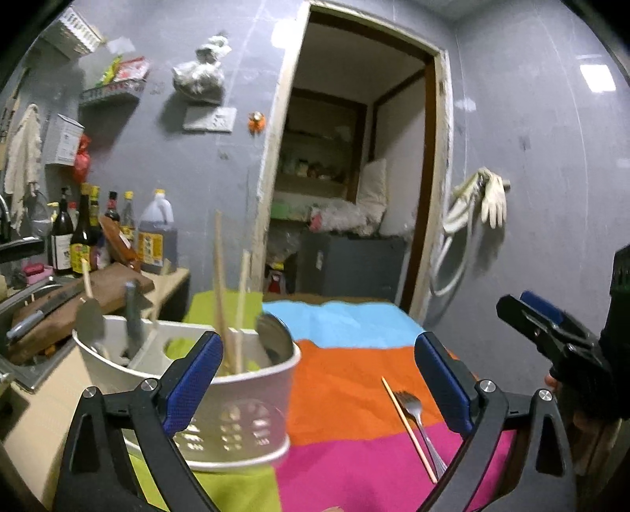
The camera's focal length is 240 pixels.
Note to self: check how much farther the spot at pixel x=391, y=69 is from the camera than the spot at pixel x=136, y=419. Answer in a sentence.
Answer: From the viewpoint, the spot at pixel x=391, y=69 is farther than the spot at pixel x=136, y=419 by approximately 1.34 metres.
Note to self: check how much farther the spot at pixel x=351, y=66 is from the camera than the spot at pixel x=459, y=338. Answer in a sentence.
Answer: From the viewpoint, the spot at pixel x=351, y=66 is farther than the spot at pixel x=459, y=338 by approximately 0.62 metres.
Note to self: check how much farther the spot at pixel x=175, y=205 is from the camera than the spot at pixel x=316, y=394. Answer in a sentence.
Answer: From the viewpoint, the spot at pixel x=175, y=205 is farther than the spot at pixel x=316, y=394 by approximately 0.39 metres.
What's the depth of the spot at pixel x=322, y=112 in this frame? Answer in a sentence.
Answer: Looking through the camera, the spot at pixel x=322, y=112 is about 1.90 metres away.
